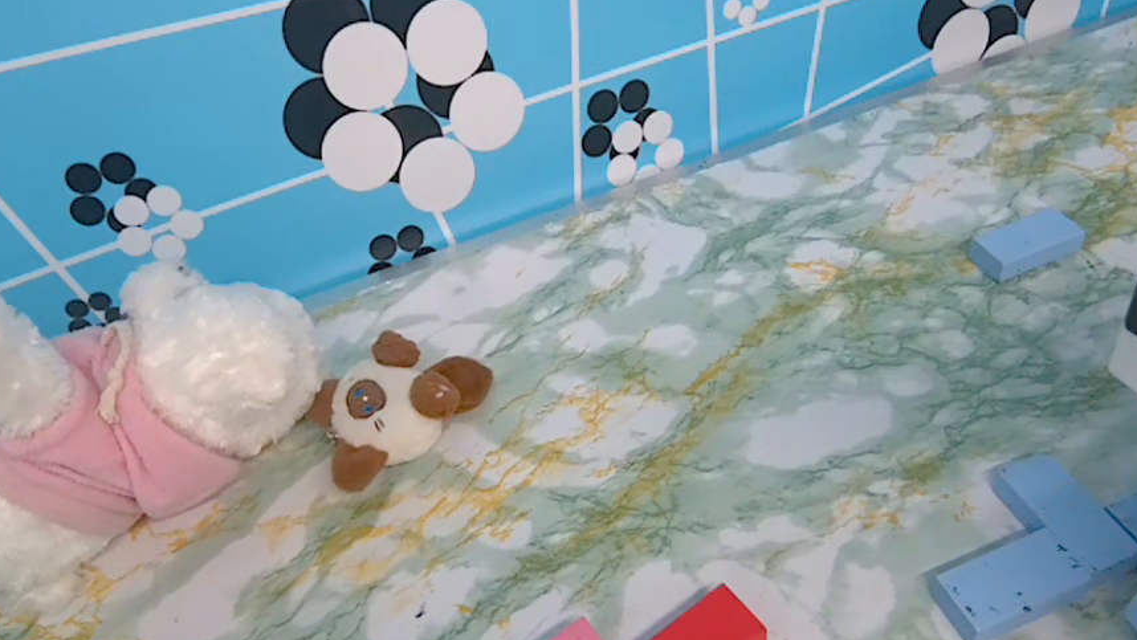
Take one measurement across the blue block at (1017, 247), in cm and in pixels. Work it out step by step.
Actual size ≈ 6.8 cm
Opposite edges: (975, 264), (1075, 225)
Apparent size = sqrt((1075 - 975)^2 + (264 - 225)^2) = 107 px
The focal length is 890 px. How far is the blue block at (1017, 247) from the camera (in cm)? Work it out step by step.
Depth = focal length * actual size / apparent size = 890 * 6.8 / 107 = 56.6 cm
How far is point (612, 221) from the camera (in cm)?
65.0
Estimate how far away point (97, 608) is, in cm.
47.2
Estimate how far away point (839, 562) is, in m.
0.43
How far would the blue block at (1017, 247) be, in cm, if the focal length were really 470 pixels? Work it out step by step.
Depth = focal length * actual size / apparent size = 470 * 6.8 / 107 = 29.9 cm
